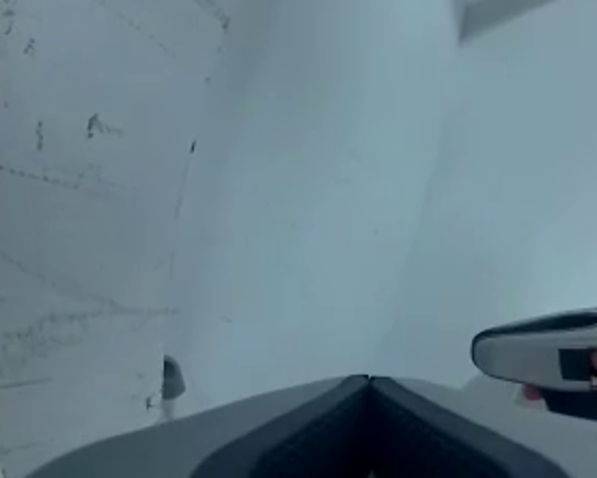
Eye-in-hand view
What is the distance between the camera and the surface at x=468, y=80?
approx. 87.8 cm
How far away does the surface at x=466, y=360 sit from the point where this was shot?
approx. 93.1 cm
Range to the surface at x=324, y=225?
approx. 43.9 cm
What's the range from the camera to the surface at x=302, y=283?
approx. 43.4 cm
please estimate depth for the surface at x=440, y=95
approx. 83.8 cm
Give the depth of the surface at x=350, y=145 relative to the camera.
approx. 43.7 cm
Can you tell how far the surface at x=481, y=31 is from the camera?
approx. 84.2 cm
